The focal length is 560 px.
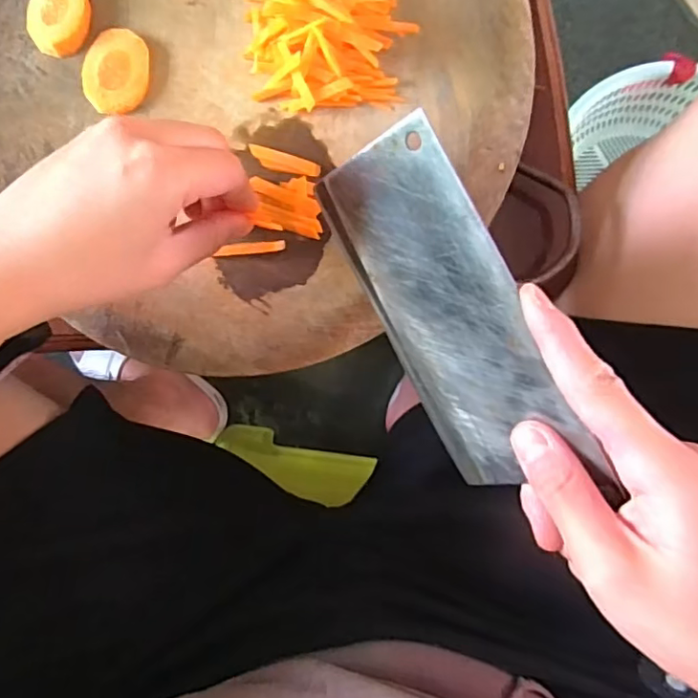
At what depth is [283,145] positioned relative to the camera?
325mm

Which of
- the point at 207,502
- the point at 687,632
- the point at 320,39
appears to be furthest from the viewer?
the point at 207,502

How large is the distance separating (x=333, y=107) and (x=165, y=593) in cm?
38.4

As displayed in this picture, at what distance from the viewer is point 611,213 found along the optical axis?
363 millimetres

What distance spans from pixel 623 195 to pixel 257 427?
0.575m

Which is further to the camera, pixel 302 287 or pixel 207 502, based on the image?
pixel 207 502

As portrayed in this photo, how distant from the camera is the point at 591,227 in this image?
373 millimetres

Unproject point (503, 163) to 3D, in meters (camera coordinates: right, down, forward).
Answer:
(0.084, -0.106, 0.326)

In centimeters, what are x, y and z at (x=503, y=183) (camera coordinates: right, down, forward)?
(8.4, -9.5, 32.7)

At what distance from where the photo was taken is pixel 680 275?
0.330 m

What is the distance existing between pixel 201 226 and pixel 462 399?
160 millimetres

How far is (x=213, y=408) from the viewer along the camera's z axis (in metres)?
0.777

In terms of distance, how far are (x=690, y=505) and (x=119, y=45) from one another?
36.7 cm

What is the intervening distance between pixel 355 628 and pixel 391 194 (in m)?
0.288

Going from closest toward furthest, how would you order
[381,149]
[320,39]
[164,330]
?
1. [381,149]
2. [320,39]
3. [164,330]

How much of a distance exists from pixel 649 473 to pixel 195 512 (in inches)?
13.75

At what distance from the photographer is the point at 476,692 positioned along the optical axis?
343 mm

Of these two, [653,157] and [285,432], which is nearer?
[653,157]

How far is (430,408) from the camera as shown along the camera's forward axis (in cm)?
31.5

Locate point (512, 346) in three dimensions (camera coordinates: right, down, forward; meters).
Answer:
(0.071, -0.002, 0.268)

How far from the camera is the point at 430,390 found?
0.310 metres

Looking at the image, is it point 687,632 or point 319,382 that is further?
point 319,382

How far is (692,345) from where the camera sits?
18.91 inches
